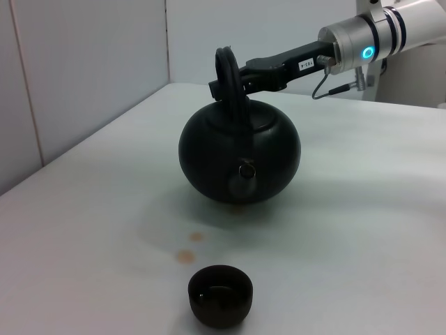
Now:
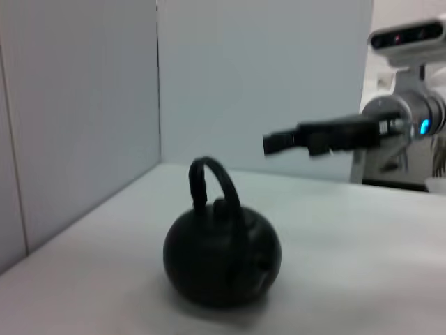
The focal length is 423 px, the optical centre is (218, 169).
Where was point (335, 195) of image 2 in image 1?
[347, 111]
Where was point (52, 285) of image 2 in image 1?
[69, 193]
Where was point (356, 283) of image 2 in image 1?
[364, 191]
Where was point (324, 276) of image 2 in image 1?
[332, 185]
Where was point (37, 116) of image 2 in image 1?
[43, 25]
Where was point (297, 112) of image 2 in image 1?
[311, 24]
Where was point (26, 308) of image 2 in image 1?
[46, 213]
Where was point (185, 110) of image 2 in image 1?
[193, 25]
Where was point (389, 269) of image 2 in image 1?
[397, 179]
